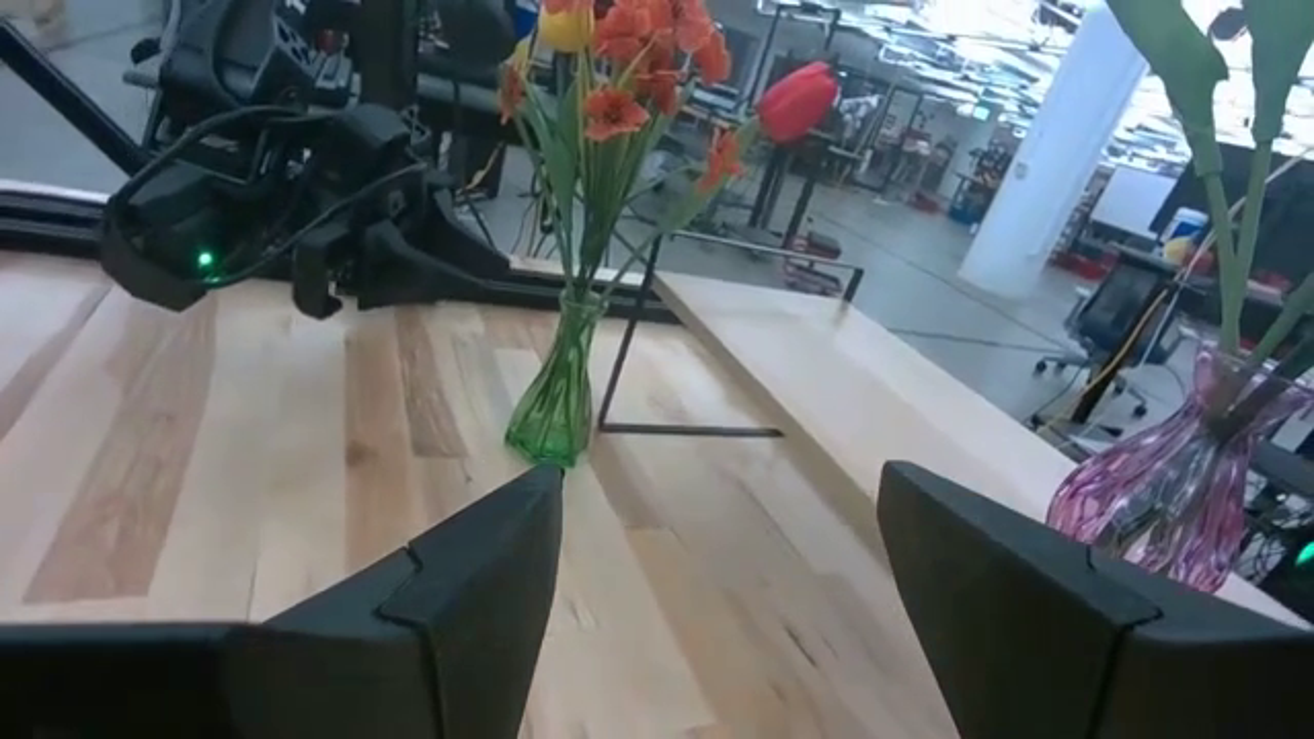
1. What's the physical length of the maroon tulip?
A: 2.5 centimetres
B: 4.9 centimetres
C: 1.3 centimetres
B
2. In the real world, how wide is the maroon tulip?
A: 7.2 centimetres
B: 3.4 centimetres
B
3. What depth does the camera see the green vase @ (549, 430) at?
A: 50.5 centimetres
B: 80.1 centimetres
A
4. Which of these two is further from the camera: the pink vase @ (1146, 501), the maroon tulip?
A: the maroon tulip
B: the pink vase
A
